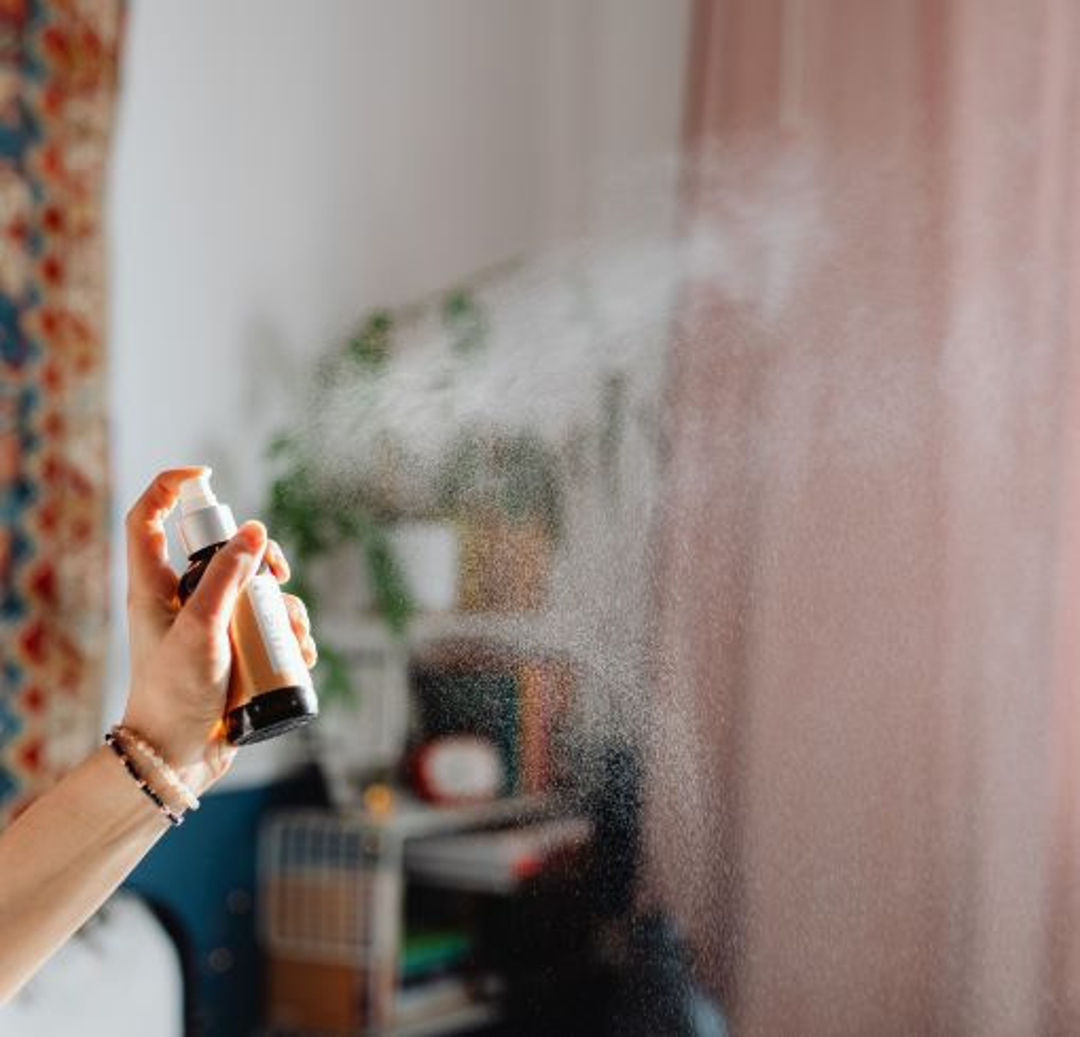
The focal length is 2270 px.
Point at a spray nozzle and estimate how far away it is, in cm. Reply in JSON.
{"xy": [204, 515], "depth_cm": 125.3}
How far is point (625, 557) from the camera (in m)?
1.463
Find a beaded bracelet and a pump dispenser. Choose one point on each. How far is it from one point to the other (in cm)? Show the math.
Beaded bracelet: at (142, 781), depth ≈ 122.0 cm
Pump dispenser: at (250, 629), depth ≈ 121.1 cm
Offset in the image plane ≈ 10.2 cm
Depth offset = 122.0 - 121.1 = 0.9 cm
Total distance = √(offset in the image plane² + depth offset²) = √(10.2² + 0.9²) = 10.2 cm
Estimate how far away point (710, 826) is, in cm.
138.9
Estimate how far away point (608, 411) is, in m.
1.568
